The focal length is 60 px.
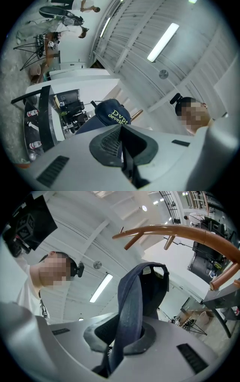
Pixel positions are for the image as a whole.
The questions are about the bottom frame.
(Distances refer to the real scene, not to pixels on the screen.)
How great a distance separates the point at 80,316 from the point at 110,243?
373.9cm

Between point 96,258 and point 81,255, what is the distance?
1.438ft

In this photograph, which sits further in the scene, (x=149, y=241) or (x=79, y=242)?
(x=149, y=241)

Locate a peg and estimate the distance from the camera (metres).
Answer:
[132, 241], 0.190 metres

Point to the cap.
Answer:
(149, 291)

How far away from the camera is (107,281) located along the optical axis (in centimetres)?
169.2

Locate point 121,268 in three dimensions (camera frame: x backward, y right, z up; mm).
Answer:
(-2033, 30, 619)

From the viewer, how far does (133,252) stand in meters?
1.803

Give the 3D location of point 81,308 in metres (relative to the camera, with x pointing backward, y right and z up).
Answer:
(-2.310, -1.863, -1.131)

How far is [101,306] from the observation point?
284.8 cm

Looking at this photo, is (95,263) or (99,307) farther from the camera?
(99,307)

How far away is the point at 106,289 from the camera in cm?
226.8

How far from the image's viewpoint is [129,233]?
221 millimetres

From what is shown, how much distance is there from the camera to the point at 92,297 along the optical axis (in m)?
1.792

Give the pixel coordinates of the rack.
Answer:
(176,230)

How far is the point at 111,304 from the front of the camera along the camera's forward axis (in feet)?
9.447

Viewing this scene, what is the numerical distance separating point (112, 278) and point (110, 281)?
0.142 meters

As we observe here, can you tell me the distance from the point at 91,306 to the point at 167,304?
5227 mm

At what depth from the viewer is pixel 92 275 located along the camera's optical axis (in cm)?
168.6

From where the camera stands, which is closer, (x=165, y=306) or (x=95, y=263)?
(x=95, y=263)
